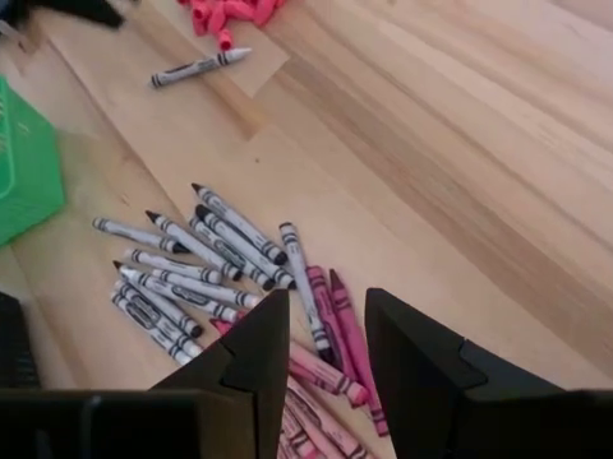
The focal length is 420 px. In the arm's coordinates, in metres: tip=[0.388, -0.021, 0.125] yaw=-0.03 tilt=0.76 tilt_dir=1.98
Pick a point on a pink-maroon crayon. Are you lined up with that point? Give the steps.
Pink-maroon crayon: at (344, 311)
Where the gripper would land, going straight down: (402, 334)
Error right in the image ≈ -0.029 m
Error up in the image ≈ 0.013 m
Image right, in the arm's axes = (cos(yaw), sin(yaw)) = (cos(-0.03), sin(-0.03)) = (1.000, -0.030)
Image up, in the arm's axes = (-sin(yaw), cos(yaw)) = (0.030, 1.000)
Move = error right * image right + error up * image up = -0.029 * (1.000, -0.030) + 0.013 * (0.030, 1.000) = (-0.029, 0.014) m
Target = tip + move = (0.388, -0.021) + (-0.029, 0.014) = (0.359, -0.007) m
Length of the move = sqrt((-0.029)^2 + 0.014^2) = 0.032 m
Lined up (within 0.02 m)? 0.032 >= 0.02, so no
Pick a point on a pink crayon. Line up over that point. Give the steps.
Pink crayon: at (336, 431)
Where the gripper would land, going straight down: (402, 334)
Error right in the image ≈ -0.037 m
Error up in the image ≈ -0.049 m
Image right, in the arm's axes = (cos(yaw), sin(yaw)) = (cos(-0.03), sin(-0.03)) = (1.000, -0.030)
Image up, in the arm's axes = (-sin(yaw), cos(yaw)) = (0.030, 1.000)
Move = error right * image right + error up * image up = -0.037 * (1.000, -0.030) + (-0.049) * (0.030, 1.000) = (-0.038, -0.048) m
Target = tip + move = (0.388, -0.021) + (-0.038, -0.048) = (0.350, -0.069) m
Length of the move = sqrt((-0.038)^2 + (-0.048)^2) = 0.061 m
Already lined up (within 0.02 m)? 0.061 >= 0.02, so no
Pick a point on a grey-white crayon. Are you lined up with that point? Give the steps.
Grey-white crayon: at (208, 196)
Where the gripper would land, going straight down: (402, 334)
Error right in the image ≈ -0.121 m
Error up in the image ≈ 0.094 m
Image right, in the arm's axes = (cos(yaw), sin(yaw)) = (cos(-0.03), sin(-0.03)) = (1.000, -0.030)
Image up, in the arm's axes = (-sin(yaw), cos(yaw)) = (0.030, 1.000)
Move = error right * image right + error up * image up = -0.121 * (1.000, -0.030) + 0.094 * (0.030, 1.000) = (-0.118, 0.098) m
Target = tip + move = (0.388, -0.021) + (-0.118, 0.098) = (0.270, 0.077) m
Length of the move = sqrt((-0.118)^2 + 0.098^2) = 0.153 m
Lined up (within 0.02 m)? 0.153 >= 0.02, so no
